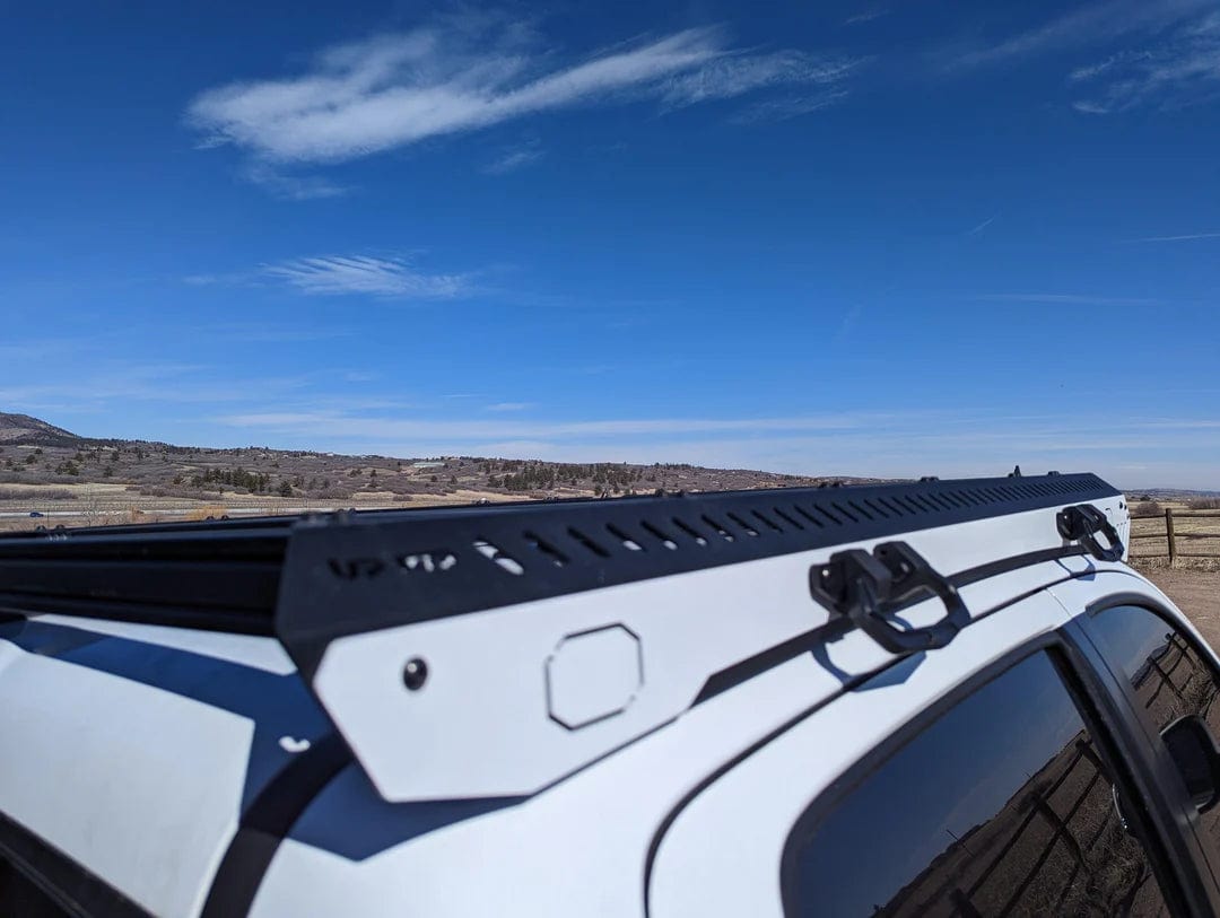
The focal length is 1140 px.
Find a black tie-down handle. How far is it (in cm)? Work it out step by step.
Pixel: (887, 595)
Opposite edges: (812, 566), (965, 624)
Span in the image = √((965 - 812)² + (624 - 566)²) = 164 px
Physical span ≈ 15.0 cm
Depth = focal length × physical span / span in the image = 1140 × 15.0 / 164 = 104.3 cm
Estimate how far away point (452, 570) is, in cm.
75.8
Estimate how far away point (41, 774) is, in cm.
110.3
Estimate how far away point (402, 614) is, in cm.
71.7
